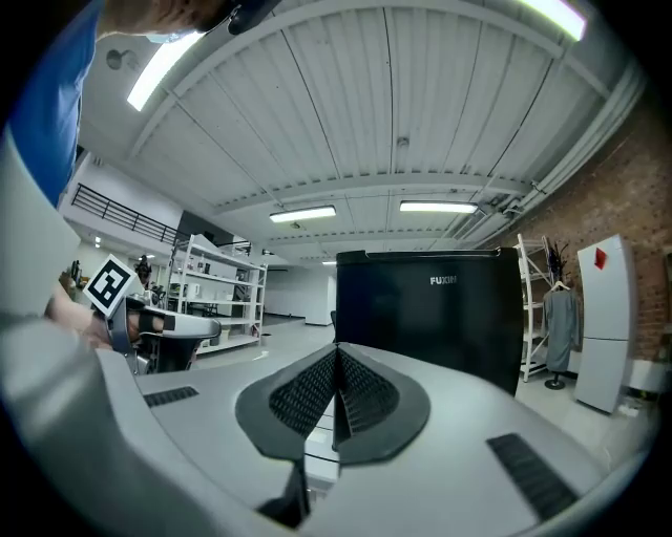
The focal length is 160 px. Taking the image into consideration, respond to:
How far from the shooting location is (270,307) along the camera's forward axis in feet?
20.532

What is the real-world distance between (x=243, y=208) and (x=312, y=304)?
13.891 ft

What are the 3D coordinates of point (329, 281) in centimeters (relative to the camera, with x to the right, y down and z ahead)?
(-35.3, 58.2, 587.4)

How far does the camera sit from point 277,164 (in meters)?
1.880

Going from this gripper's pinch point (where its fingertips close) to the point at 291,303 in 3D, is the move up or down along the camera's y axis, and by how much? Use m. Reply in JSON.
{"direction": "down", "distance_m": 1.434}

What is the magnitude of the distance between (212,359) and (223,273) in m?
3.357

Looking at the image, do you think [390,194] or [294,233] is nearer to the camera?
[390,194]

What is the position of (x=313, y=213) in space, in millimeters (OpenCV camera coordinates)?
(-405, -845, 2465)

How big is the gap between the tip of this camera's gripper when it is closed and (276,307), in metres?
6.775

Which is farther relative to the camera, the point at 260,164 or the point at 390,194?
the point at 390,194

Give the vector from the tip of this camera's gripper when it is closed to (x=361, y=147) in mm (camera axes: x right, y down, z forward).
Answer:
(283, -1480, 1537)

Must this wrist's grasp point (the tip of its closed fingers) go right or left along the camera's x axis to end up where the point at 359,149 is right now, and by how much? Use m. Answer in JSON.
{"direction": "right", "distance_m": 0.260}

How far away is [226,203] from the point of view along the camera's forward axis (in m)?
2.704

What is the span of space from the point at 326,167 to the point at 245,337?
3.895 metres

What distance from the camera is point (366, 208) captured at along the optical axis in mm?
2909

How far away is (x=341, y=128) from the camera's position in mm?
1405

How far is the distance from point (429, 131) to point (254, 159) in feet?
7.197

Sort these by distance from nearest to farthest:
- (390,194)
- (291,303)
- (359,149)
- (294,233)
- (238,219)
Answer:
(359,149), (390,194), (238,219), (294,233), (291,303)

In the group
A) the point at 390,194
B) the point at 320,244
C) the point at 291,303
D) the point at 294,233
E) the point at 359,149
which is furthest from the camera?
the point at 291,303

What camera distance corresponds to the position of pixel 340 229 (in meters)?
3.823

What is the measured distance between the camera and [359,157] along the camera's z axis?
1805 millimetres

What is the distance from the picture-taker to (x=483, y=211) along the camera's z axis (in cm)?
217.4

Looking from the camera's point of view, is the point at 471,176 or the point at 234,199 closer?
the point at 471,176

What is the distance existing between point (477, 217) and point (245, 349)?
17.744 feet

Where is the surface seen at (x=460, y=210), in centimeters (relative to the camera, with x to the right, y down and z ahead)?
(186.1, -85.4, 201.7)

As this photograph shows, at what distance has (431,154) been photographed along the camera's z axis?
63.03 inches

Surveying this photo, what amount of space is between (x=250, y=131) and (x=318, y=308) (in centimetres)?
547.4
